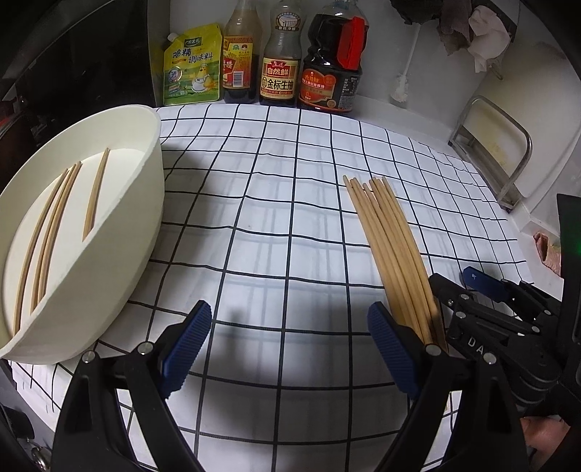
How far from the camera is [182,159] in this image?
0.23 m

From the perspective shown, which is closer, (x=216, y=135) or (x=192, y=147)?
(x=192, y=147)

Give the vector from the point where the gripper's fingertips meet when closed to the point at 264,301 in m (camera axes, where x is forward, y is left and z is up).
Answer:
(0.021, 0.018, -0.006)

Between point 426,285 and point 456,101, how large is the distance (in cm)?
48.2

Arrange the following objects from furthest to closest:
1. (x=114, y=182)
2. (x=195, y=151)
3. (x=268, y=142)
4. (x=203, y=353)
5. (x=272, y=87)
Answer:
(x=272, y=87) → (x=268, y=142) → (x=195, y=151) → (x=114, y=182) → (x=203, y=353)

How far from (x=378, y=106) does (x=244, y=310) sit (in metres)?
0.46

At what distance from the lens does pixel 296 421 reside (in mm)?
105

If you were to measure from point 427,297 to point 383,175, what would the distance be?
165 millimetres

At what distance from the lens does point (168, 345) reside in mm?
71

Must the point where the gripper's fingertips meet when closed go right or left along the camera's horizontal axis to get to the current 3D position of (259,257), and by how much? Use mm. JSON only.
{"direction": "left", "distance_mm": 24}

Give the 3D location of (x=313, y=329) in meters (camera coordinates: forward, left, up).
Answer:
(0.144, -0.016, -0.059)

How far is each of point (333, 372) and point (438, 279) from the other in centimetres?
11.3

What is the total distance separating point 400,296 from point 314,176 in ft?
0.50

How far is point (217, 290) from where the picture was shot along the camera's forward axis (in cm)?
15.1

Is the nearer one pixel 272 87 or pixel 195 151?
pixel 195 151

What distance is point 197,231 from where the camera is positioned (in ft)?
0.59

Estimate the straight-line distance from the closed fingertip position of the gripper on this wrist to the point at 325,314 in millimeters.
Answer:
37

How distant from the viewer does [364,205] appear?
0.712ft

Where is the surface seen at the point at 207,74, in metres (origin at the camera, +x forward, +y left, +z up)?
(0.315, 0.160, 0.327)

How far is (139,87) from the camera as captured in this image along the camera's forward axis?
0.911ft

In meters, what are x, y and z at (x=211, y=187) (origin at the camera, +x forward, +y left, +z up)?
(0.211, 0.080, 0.057)

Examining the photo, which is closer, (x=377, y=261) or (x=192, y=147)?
(x=377, y=261)

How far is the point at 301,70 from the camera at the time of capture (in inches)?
11.83

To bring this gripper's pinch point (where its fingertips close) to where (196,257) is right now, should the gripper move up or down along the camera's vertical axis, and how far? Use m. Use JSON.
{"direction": "up", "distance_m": 0.024}

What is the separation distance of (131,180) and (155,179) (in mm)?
41

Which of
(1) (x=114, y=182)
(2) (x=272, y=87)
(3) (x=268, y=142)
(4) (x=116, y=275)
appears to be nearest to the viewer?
(4) (x=116, y=275)

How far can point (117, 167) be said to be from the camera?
0.18 m
